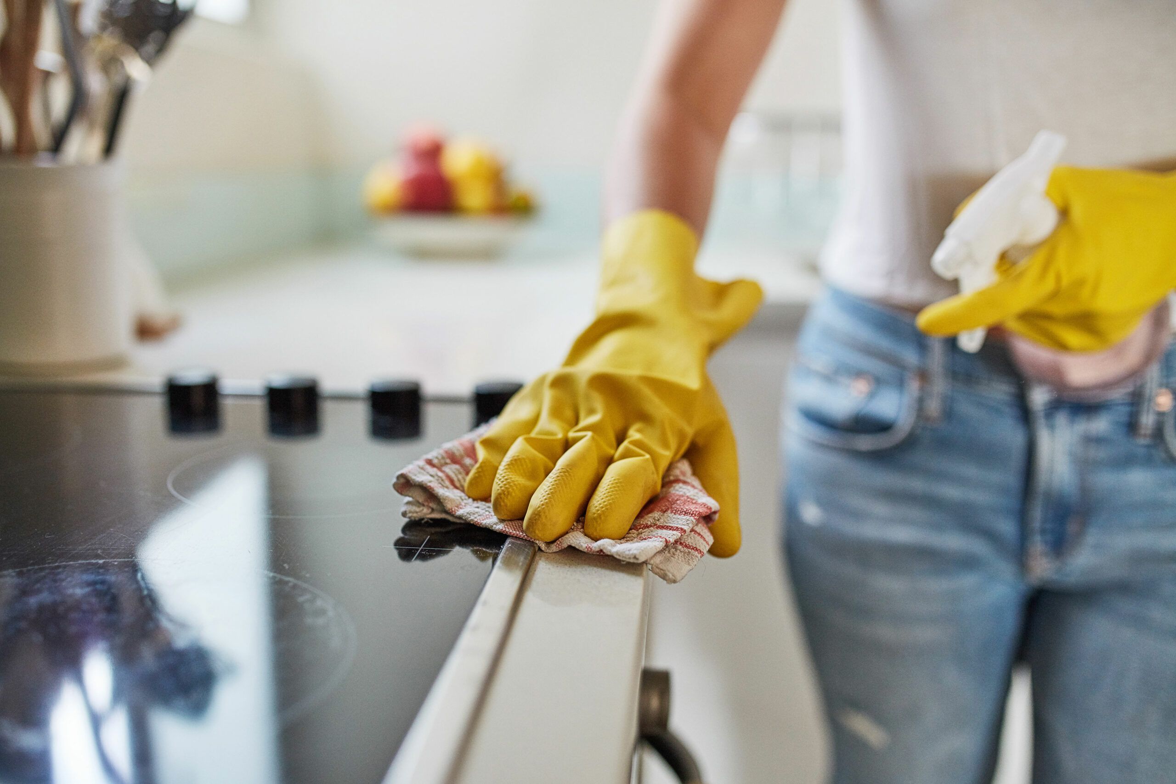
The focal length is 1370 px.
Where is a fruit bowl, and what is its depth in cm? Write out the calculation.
Location: (449, 234)
Opposite edges: (373, 234), (521, 234)
Size in the image = 521 − 373 = 148 px
Physical size ≈ 22.1 cm
Depth = focal length × physical size / size in the image = 1370 × 22.1 / 148 = 204.6 cm
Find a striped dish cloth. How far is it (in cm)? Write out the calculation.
Location: (643, 543)
Opposite edges: (397, 480), (712, 536)
Size in the image = √((712 − 397)² + (536 − 480)²) = 320 px
Physical size ≈ 17.8 cm
Depth = focal length × physical size / size in the image = 1370 × 17.8 / 320 = 76.2 cm
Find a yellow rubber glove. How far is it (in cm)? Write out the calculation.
Location: (624, 397)
Opposite edges: (546, 541), (696, 238)
Size in the image = √((696 − 546)² + (541 − 238)²) = 338 px
Physical size ≈ 20.6 cm
Depth = focal length × physical size / size in the image = 1370 × 20.6 / 338 = 83.5 cm
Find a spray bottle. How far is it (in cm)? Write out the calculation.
Location: (1000, 222)
Opposite edges: (958, 340), (1056, 133)
Size in the image = √((1056 − 958)² + (340 − 133)²) = 229 px
Physical size ≈ 14.4 cm
Depth = focal length × physical size / size in the image = 1370 × 14.4 / 229 = 86.1 cm
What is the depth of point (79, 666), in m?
0.646
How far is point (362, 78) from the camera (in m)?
2.279
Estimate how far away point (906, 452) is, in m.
1.104
